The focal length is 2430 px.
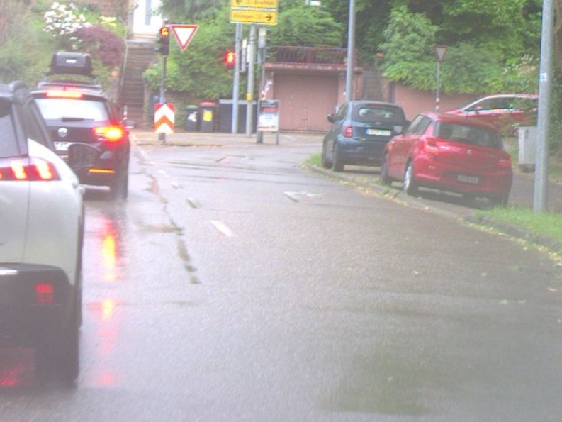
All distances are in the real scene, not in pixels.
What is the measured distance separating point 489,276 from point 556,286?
0.70 m

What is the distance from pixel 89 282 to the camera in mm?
11552

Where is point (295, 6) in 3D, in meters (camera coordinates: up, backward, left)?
(6.10, -72.96, -0.46)

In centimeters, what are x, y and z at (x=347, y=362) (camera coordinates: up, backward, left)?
(-84, -1375, -38)

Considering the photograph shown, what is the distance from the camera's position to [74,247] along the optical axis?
37.9 feet

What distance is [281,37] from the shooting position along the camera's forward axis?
73.1 m

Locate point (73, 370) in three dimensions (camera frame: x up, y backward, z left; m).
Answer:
(-0.75, -11.51, 0.98)

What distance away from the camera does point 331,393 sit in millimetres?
12358

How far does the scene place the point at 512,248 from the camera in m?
26.1

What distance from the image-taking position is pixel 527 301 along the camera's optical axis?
18587 mm

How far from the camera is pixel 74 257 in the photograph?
1155cm

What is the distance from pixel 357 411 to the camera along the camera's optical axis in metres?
11.6

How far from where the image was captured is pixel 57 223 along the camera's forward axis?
11487 mm
